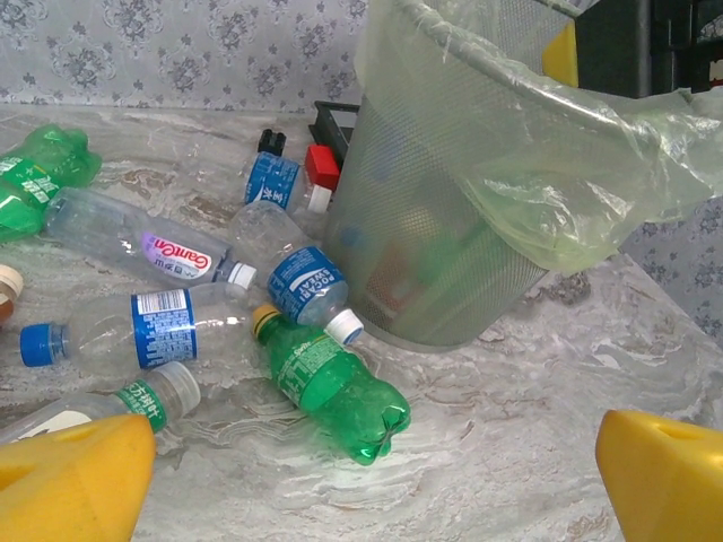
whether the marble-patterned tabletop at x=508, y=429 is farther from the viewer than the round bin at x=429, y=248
Yes.
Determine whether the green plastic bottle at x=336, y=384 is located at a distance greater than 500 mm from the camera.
No.
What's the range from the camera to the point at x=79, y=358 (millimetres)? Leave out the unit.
308
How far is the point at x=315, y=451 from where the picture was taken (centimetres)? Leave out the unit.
35.6
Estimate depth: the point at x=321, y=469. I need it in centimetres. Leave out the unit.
34.8
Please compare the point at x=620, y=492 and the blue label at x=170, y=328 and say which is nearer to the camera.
point at x=620, y=492
